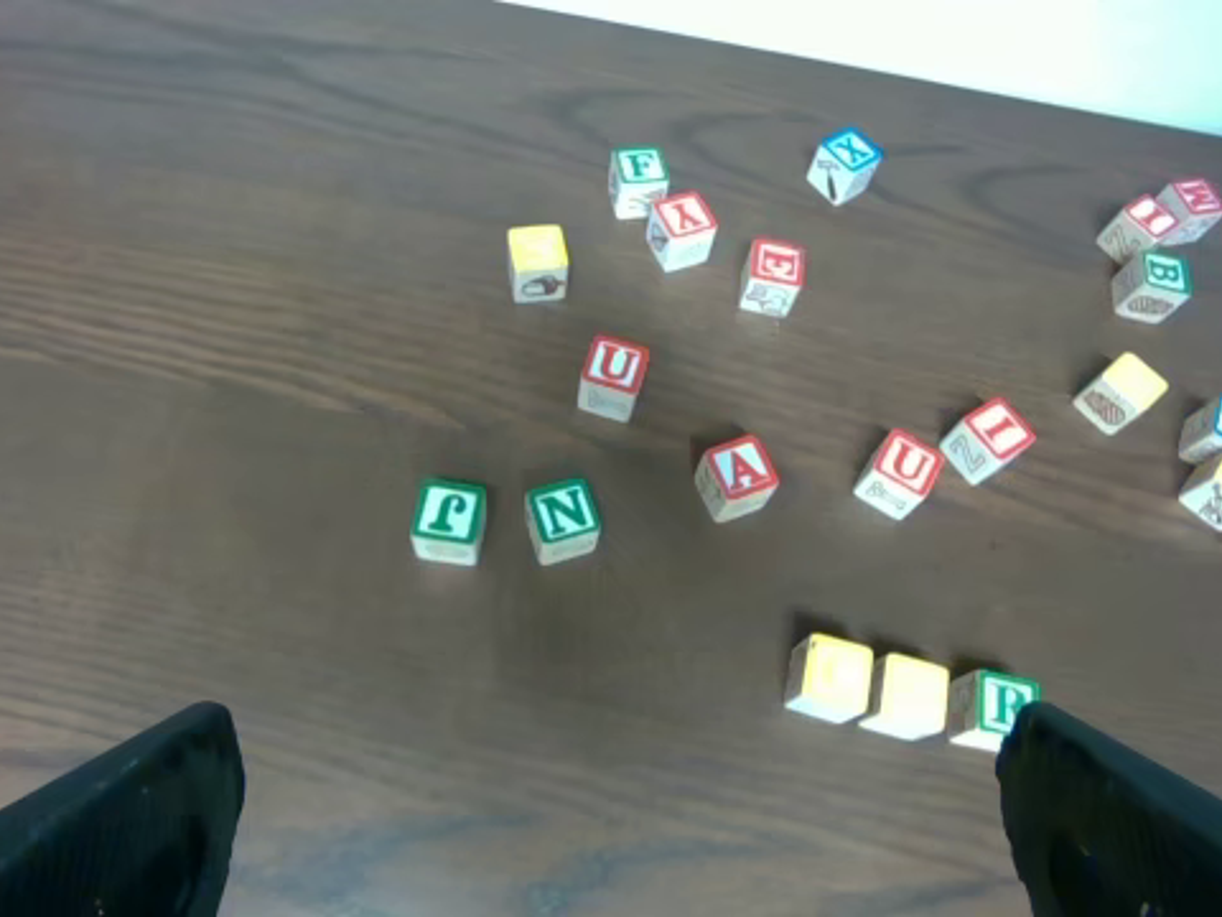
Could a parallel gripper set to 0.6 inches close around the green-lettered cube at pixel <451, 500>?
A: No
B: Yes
A: No
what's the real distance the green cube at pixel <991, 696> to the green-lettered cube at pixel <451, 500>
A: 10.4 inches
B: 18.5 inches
A: 10.4 inches
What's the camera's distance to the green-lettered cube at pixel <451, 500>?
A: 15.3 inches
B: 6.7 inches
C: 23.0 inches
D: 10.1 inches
A: 15.3 inches
